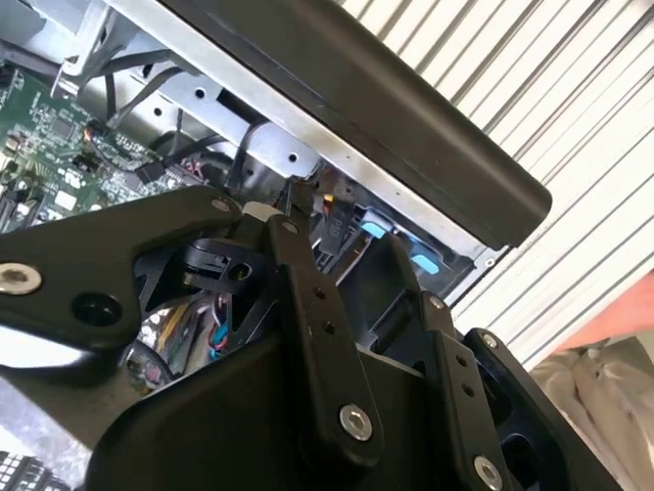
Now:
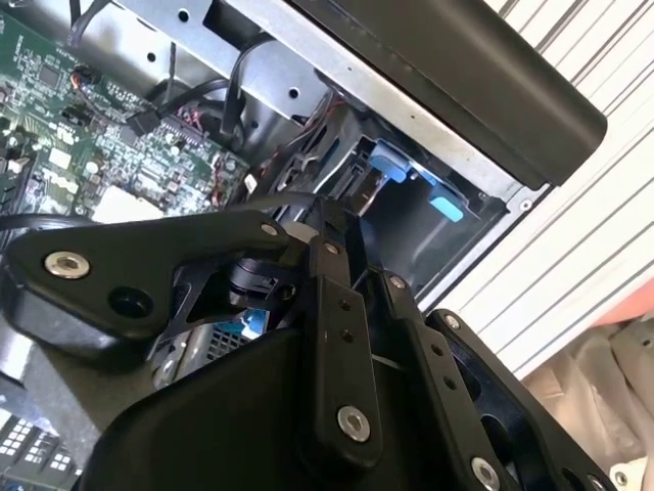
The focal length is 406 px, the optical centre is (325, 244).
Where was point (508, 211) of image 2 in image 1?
[475, 267]
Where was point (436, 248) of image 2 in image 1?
hidden
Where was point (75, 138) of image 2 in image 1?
[81, 183]
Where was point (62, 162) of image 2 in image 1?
[68, 203]
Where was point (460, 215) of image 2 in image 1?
[436, 269]
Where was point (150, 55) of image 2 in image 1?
[157, 110]
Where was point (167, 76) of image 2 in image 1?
[172, 129]
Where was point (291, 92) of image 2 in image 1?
[291, 157]
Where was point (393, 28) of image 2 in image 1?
[384, 128]
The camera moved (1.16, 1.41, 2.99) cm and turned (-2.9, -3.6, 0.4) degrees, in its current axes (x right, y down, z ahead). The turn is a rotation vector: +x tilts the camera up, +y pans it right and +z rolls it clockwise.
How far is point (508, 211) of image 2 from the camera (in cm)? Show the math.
Same point in image 1: (475, 267)
Lens distortion: small
Without the rotation = (475, 267) rotated by (2.9, 3.6, -0.4) degrees = (505, 246)
Shift in y = 246 - 211 = 35 px
Pixels from centre = 246 - 244 = 2 px
Depth = (focal length × move down - pixels from centre × move ahead) / shift = (406 × 1.41 - 2 × 2.99) / 35 = (572.46 - 5.98) / 35 = 566.48 / 35 = 16.2 cm
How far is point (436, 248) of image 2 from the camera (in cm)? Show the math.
Same point in image 1: hidden, so can't triangulate
Estimated depth ≈ 21.0 cm
